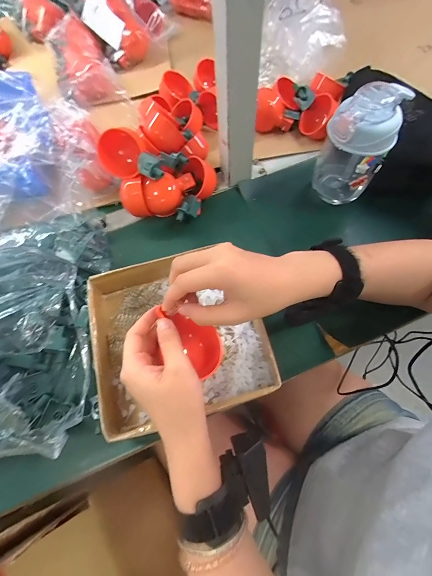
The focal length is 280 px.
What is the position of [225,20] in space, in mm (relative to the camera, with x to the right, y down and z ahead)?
(9, -262, 270)

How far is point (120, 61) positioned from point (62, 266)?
515 millimetres

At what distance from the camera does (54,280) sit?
14.10 inches

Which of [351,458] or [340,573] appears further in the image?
[351,458]

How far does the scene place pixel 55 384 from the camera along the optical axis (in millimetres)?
345

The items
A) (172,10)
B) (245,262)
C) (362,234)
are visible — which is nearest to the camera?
(245,262)

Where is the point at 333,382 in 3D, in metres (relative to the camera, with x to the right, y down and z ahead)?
(0.210, 0.169, 0.491)

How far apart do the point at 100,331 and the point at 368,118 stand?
0.399 metres

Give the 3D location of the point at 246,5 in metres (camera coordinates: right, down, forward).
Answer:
(0.028, -0.264, 0.257)

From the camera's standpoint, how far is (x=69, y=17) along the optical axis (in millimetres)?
604

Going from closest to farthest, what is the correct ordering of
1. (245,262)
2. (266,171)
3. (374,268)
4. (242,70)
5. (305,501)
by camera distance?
1. (245,262)
2. (374,268)
3. (242,70)
4. (305,501)
5. (266,171)

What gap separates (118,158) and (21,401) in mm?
332

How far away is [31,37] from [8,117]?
56.3 cm

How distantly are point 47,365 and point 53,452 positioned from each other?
0.372 feet

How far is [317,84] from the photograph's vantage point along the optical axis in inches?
20.39

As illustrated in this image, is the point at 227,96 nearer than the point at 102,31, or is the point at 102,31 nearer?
the point at 227,96

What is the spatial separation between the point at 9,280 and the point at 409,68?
0.995 meters

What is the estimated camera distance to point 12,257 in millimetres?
357

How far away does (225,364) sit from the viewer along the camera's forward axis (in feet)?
1.061

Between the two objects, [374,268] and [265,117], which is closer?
[374,268]

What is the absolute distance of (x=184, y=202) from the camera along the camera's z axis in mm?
416

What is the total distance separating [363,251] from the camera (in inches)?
11.32

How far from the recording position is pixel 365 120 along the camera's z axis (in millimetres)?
315
